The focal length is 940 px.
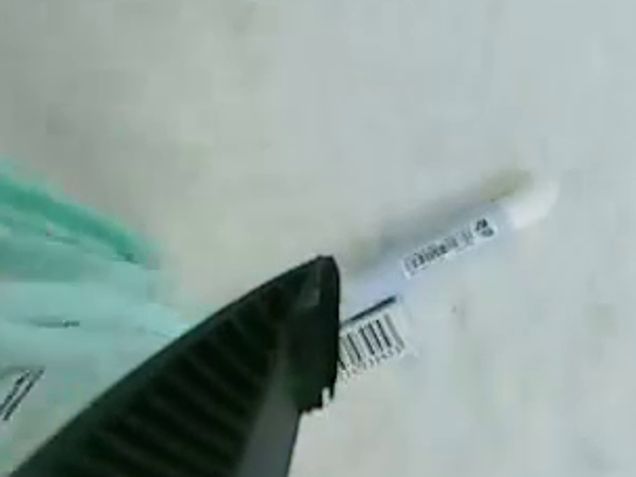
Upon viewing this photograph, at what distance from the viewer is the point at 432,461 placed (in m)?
0.296

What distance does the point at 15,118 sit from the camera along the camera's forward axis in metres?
0.300

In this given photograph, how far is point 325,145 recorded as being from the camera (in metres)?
0.292

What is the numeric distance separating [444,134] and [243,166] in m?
0.063

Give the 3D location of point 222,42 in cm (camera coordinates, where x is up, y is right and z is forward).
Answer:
(6.1, -3.0, 29.3)

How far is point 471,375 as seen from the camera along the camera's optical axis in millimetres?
293

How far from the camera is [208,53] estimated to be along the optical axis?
0.294 meters

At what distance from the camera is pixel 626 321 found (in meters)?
0.288

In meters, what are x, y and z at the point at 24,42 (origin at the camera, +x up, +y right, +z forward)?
(0.061, -0.091, 0.299)

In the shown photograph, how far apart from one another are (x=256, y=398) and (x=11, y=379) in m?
0.203

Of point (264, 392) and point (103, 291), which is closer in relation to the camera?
point (264, 392)

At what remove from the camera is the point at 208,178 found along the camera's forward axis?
29.6cm

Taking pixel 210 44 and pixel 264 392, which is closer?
pixel 264 392

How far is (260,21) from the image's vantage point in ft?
0.958

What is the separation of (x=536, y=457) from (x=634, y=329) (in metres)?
0.049

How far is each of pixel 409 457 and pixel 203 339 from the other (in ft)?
0.641

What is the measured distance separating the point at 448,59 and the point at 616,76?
0.053m

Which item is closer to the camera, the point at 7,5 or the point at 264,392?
the point at 264,392

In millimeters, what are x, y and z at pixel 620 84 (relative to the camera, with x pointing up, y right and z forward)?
(48, 94, 285)

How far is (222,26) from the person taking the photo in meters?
0.293

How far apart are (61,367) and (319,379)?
180mm
